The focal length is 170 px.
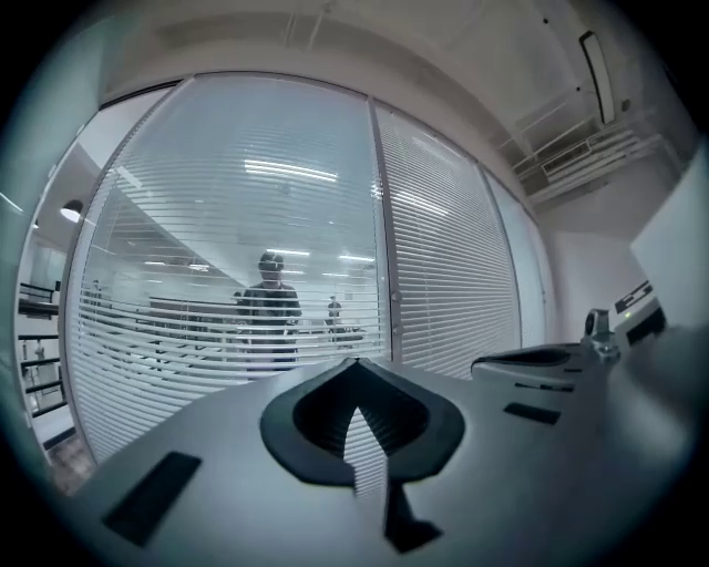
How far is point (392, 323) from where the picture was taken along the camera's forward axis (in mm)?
411

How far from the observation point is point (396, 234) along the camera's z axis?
46.4 centimetres

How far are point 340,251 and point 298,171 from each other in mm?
252

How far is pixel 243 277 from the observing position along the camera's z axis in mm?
305

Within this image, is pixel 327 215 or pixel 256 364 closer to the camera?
pixel 256 364

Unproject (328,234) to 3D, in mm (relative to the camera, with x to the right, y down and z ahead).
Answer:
(-67, -117, 393)

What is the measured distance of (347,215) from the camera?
42.0 cm

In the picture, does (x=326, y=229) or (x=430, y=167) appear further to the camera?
(x=430, y=167)

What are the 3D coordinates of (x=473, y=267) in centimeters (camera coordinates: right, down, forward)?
(46.9, -5.9, 58.8)

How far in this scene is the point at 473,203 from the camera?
0.68 meters

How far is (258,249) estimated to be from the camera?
0.33 m

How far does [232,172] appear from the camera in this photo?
31.4cm

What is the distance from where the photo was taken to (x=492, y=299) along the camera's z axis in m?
0.62

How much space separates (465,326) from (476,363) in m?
0.48

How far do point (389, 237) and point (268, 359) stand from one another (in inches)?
16.49

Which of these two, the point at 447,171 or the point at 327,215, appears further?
the point at 447,171

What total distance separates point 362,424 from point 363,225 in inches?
19.52
